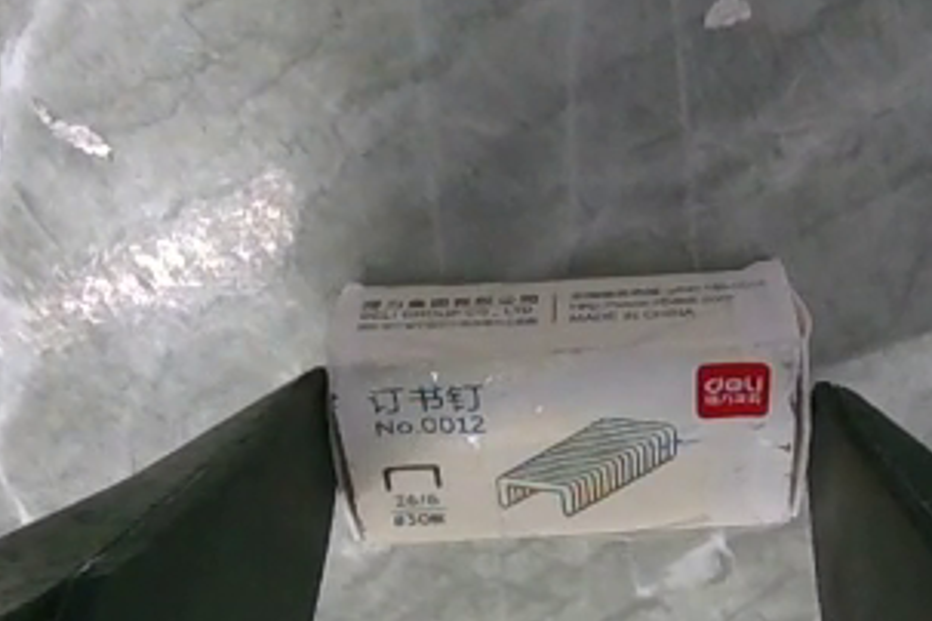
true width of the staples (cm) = 3.1
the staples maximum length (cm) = 5.5
